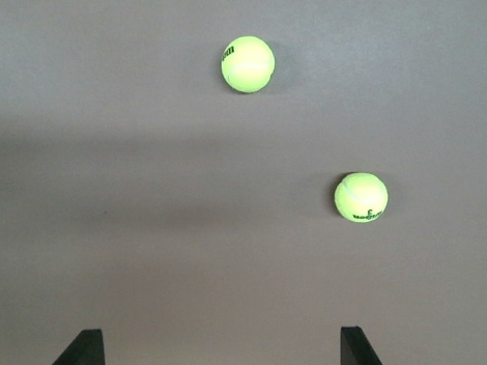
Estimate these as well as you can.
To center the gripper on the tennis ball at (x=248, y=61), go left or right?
Right.
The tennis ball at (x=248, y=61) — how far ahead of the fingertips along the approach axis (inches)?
13.3in.
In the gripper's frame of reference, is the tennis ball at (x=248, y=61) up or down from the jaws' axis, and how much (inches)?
6.8in up.
